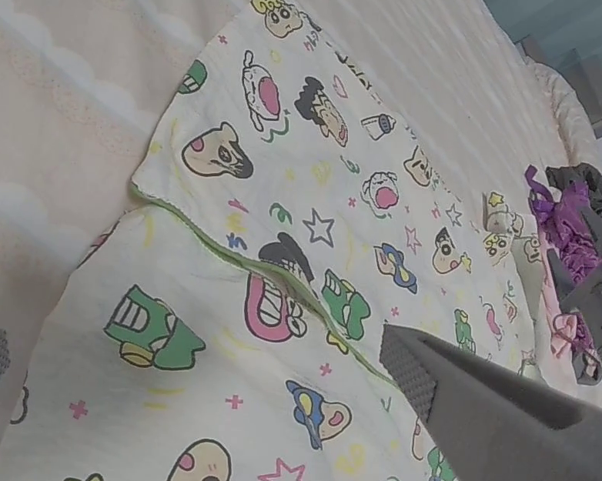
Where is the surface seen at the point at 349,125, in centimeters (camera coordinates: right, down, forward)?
(4.3, -9.5, 33.2)

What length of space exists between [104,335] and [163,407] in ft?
0.139

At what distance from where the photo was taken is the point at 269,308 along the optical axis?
0.701 feet

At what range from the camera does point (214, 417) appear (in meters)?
0.187

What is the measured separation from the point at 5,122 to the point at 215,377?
0.156m

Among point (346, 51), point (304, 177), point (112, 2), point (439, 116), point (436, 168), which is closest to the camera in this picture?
point (112, 2)

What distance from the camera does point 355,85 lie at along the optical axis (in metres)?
0.351

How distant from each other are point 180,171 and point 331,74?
0.191 m

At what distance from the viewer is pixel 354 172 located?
31.8 centimetres

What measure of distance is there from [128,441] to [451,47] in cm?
71.4

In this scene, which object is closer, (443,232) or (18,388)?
(18,388)

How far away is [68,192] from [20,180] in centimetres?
2.3

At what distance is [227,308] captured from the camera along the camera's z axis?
0.666 ft

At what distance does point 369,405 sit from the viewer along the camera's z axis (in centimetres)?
27.1

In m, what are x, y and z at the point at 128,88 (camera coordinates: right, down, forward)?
(-0.092, -0.080, 0.190)

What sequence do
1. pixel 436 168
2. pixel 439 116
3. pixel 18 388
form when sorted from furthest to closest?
1. pixel 439 116
2. pixel 436 168
3. pixel 18 388

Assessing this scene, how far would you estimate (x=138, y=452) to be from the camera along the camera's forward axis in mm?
158

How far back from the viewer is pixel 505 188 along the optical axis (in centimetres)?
61.7

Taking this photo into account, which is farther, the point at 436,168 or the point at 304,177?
the point at 436,168

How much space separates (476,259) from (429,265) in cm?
9.8

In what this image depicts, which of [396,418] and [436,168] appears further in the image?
[436,168]

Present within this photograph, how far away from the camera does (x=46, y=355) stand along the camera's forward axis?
0.142 meters

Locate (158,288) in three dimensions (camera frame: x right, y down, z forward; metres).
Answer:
(-0.063, 0.023, 0.176)
